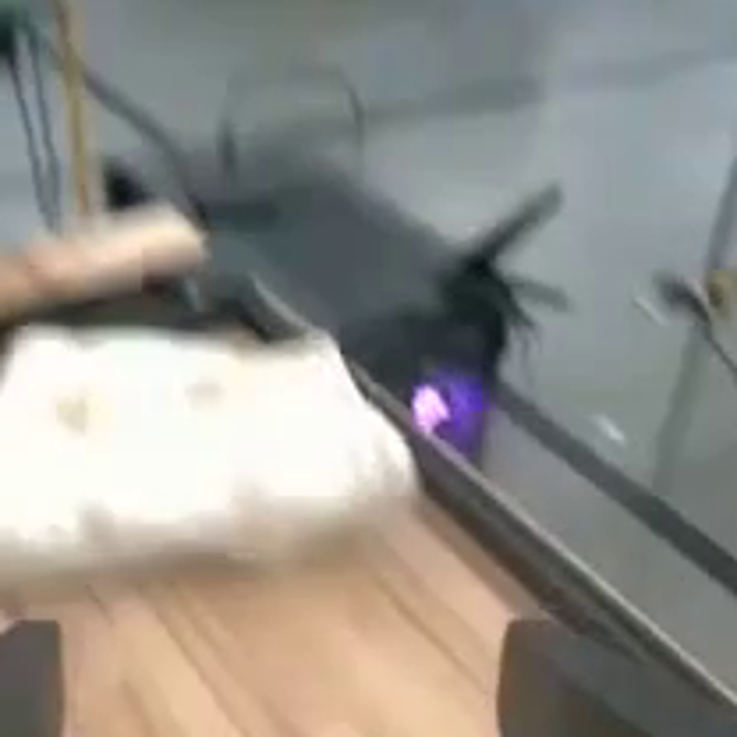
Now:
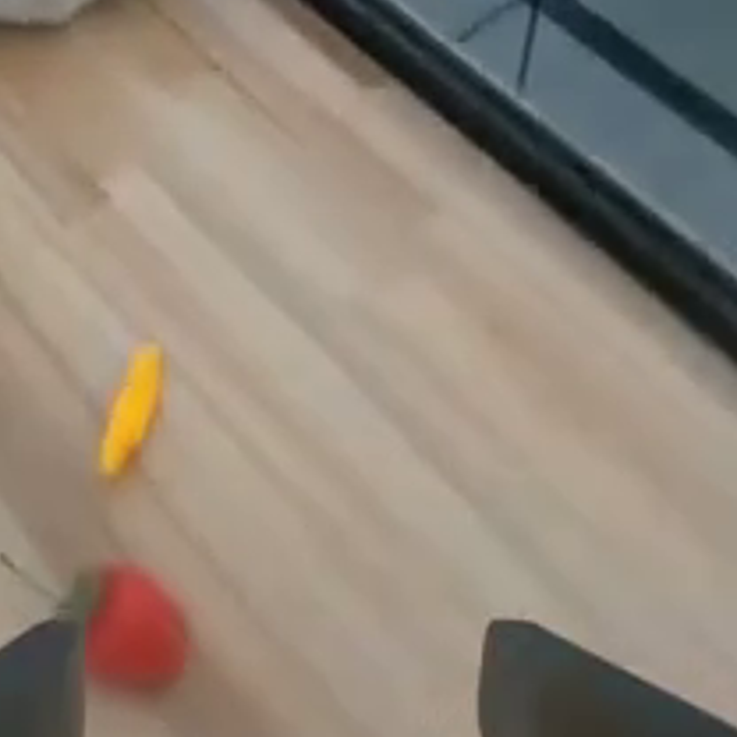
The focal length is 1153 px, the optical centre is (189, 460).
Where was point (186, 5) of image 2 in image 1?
[388, 559]
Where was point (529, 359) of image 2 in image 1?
out of view
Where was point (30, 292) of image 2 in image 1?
out of view
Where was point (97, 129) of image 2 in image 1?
[302, 674]
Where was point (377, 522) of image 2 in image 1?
out of view
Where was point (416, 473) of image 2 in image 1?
out of view
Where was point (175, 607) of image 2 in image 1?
out of view
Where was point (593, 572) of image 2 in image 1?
out of view
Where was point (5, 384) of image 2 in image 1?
out of view
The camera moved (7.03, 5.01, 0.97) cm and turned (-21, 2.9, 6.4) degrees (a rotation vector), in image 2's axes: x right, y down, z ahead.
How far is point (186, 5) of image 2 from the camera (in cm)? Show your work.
In image 1: (388, 559)
Lens distortion: small
With the camera's turn undone = (388, 559) rotated by (21, -2.9, -6.4) degrees = (320, 108)
Parallax in x = 320 - 186 = 134 px
Pixels from centre = 320 - 189 = 131 px
Depth = (focal length * move right - pixels from centre * move ahead) / parallax = (1153 * 7.03 - 131 * 0.97) / 134 = (8105.59 - 127.07) / 134 = 7978.52 / 134 = 59.5 cm
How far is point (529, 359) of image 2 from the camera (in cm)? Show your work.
In image 1: out of view, so can't triangulate
Depth: about 47.4 cm
